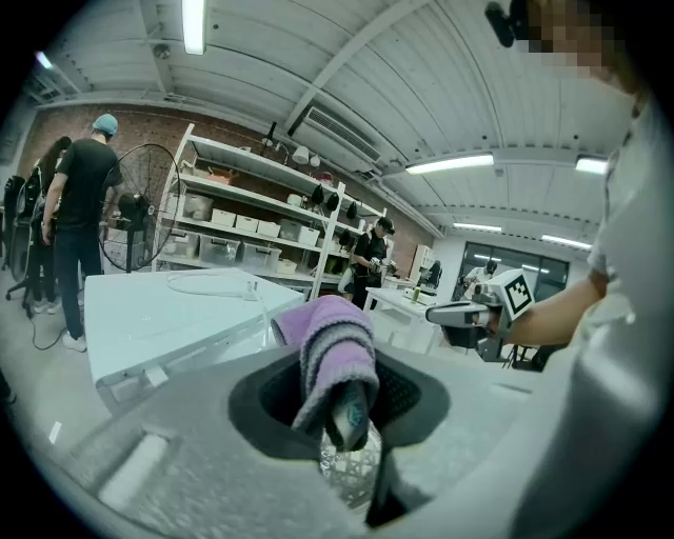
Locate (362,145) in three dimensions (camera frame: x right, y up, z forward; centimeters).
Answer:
(39.1, 172.9, 197.2)

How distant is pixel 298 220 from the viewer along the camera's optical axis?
246.3cm

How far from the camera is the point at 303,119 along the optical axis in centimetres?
159.5

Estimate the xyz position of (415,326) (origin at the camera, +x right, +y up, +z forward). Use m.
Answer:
(0.591, -0.462, 1.065)

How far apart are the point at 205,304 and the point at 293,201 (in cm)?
195.9

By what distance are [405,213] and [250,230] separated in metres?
3.691

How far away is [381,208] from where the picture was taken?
3.408 m

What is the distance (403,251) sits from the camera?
419.9 cm

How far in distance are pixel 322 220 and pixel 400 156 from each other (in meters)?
1.648

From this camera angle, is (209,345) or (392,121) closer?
(209,345)

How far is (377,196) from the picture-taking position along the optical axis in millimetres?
3269

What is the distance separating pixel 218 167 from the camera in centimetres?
166.4

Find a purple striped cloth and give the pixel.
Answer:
(331, 341)

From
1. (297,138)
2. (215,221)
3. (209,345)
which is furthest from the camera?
(297,138)

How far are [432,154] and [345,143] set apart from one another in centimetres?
132.0

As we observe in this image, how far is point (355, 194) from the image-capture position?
2934mm

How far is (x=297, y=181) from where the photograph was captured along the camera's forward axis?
6.304ft

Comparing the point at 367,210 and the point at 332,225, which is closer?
the point at 332,225
